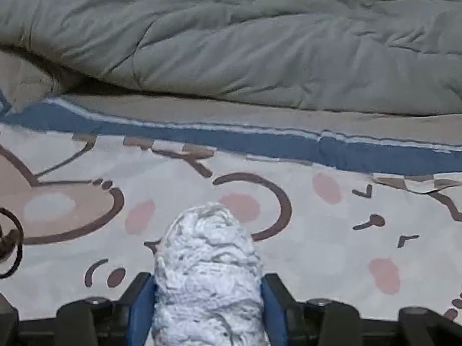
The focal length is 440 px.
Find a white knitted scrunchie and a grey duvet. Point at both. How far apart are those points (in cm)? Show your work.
White knitted scrunchie: at (209, 343), depth ~ 11.7 cm
Grey duvet: at (408, 20), depth ~ 65.3 cm
Offset across the image ~ 45.3 cm
Depth offset = 65.3 - 11.7 = 53.6 cm
Straight-line distance = sqrt(offset across the image**2 + depth offset**2) = sqrt(45.3**2 + 53.6**2) = 70.2 cm
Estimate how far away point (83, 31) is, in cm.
65.6
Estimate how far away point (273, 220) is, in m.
0.45
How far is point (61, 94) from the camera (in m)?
0.77
